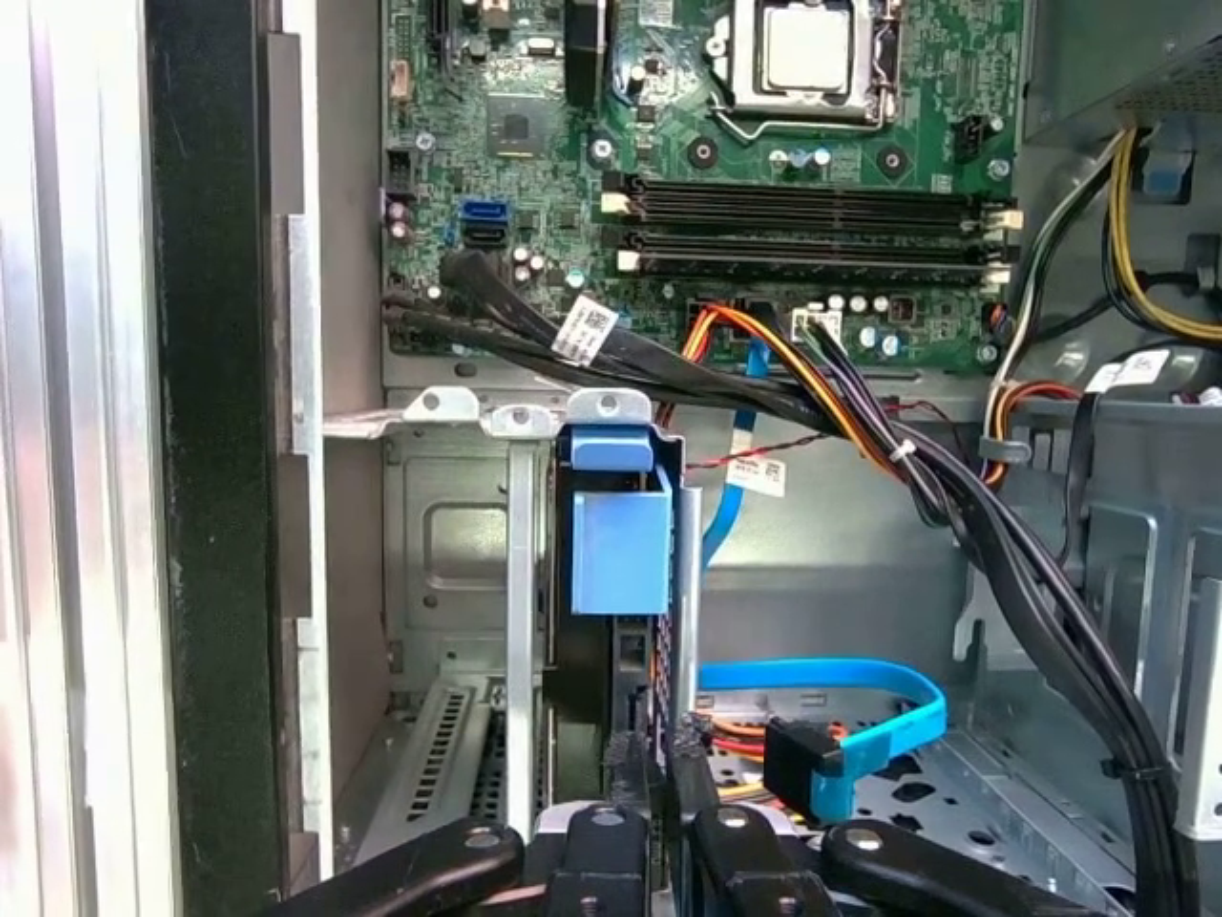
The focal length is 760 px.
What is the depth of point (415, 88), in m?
0.278
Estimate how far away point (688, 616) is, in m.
0.172
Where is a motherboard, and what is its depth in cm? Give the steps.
Location: (799, 163)
Edge pixels: (384, 186), (1009, 186)
Apparent size = 1009 - 384 = 625 px
True size ≈ 24.0 cm
Depth = focal length * true size / apparent size = 760 * 24.0 / 625 = 29.2 cm
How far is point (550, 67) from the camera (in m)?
0.281
